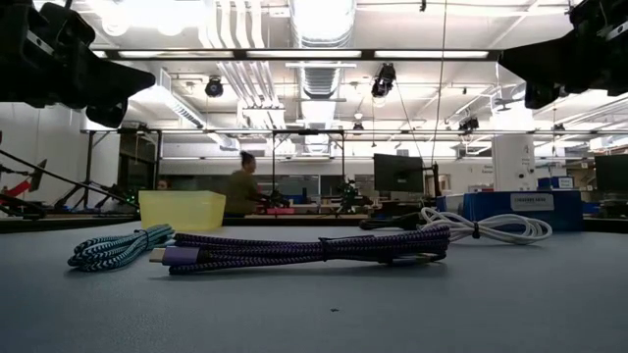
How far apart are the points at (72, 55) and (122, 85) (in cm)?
5.3
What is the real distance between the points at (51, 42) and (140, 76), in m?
0.093
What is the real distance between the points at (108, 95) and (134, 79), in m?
0.035
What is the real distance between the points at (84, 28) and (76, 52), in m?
0.073
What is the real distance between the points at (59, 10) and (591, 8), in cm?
60.9
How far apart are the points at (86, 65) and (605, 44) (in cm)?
55.3
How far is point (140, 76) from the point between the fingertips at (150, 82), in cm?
1.2
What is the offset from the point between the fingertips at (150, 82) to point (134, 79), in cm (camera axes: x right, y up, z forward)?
-1.4, 0.1, -0.9
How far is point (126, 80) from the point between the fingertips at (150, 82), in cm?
2.5
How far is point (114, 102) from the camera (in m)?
0.387
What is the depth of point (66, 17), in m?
0.363
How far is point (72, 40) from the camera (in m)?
0.382
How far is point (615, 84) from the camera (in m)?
0.358
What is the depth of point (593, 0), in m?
0.363
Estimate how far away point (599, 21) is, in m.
0.363
